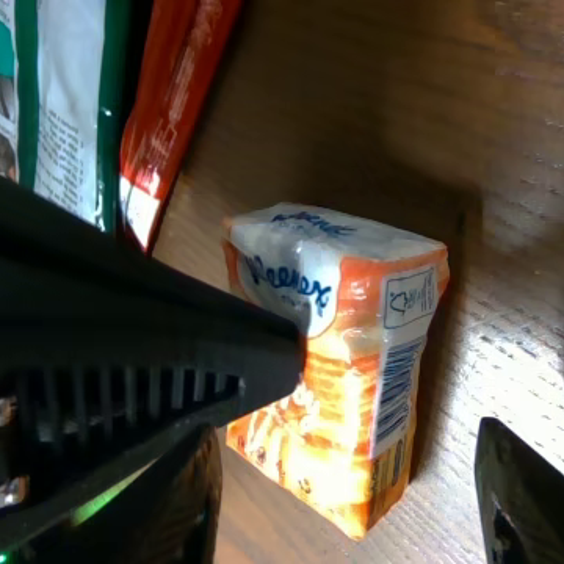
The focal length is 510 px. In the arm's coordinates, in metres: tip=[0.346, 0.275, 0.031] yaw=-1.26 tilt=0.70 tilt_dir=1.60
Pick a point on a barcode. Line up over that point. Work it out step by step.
Barcode: pixel (390, 398)
Spot straight below the gripper: (417, 409)
Gap right in the picture ≈ -0.004 m
Gap up in the picture ≈ 0.003 m
Picture right, in the arm's axes = (cos(yaw), sin(yaw)) = (cos(-1.26), sin(-1.26)) = (0.306, -0.952)
Picture up, in the arm's axes = (-sin(yaw), cos(yaw)) = (0.952, 0.306)
Move = gap right × picture right + gap up × picture up = -0.004 × (0.306, -0.952) + 0.003 × (0.952, 0.306) = (0.002, 0.005) m
Target = tip + move = (0.346, 0.275) + (0.002, 0.005) = (0.348, 0.280) m
Length of the move = √(0.002² + 0.005²) = 0.005 m
Lined up before the move (within 0.02 m)? 0.005 < 0.02, so yes
